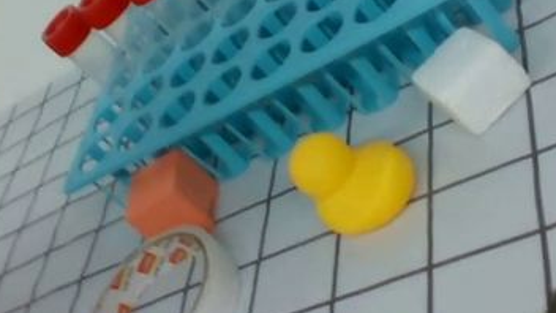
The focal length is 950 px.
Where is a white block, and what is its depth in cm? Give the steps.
Position in the image: (469, 78)
Opposite edges: (440, 48), (504, 111)
Size in the image = √((504 − 440)² + (111 − 48)²) = 90 px
True size ≈ 3.9 cm
Distance = focal length × true size / size in the image = 950 × 3.9 / 90 = 41.2 cm
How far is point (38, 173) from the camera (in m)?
0.721
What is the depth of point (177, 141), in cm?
50.1
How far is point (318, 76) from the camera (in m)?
0.466
